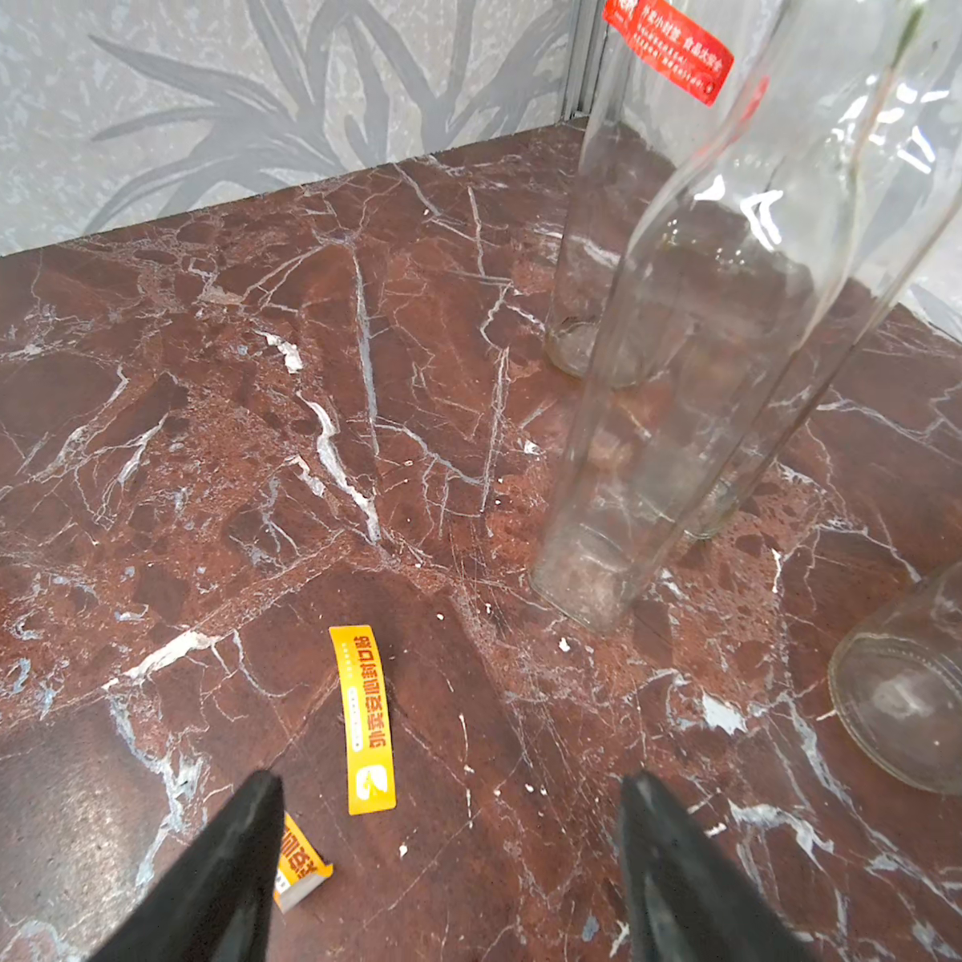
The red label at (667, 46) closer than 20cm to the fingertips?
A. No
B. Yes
A
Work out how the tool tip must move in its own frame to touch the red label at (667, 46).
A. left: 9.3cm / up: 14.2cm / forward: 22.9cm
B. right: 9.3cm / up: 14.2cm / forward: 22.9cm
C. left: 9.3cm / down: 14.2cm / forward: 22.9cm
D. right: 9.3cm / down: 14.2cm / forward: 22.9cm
B
